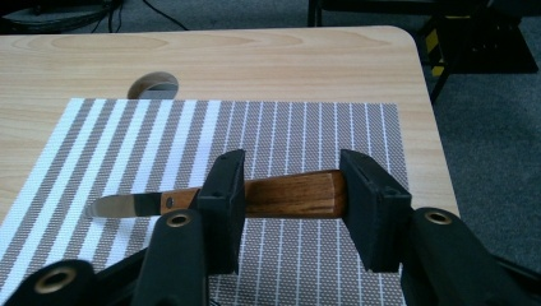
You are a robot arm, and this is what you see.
- depth offset the surface at 216,15 relative to the surface at 536,149: 445 millimeters
- the surface at 513,92 depth from viewpoint: 1015 millimeters
- the surface at 124,172 depth value: 224 millimeters
- the surface at 33,59 depth (from camera): 301 millimeters
- the surface at 324,269 z distance from camera: 177 millimeters
- the surface at 13,211 depth (from camera): 215 millimeters
- range the surface at 13,211 to the surface at 513,92: 1388 millimeters
